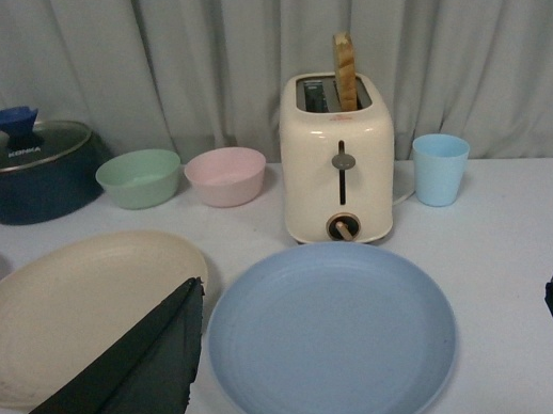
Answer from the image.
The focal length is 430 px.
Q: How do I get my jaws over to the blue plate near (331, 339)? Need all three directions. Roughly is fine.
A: Move 2 mm left, 262 mm down and 202 mm forward.
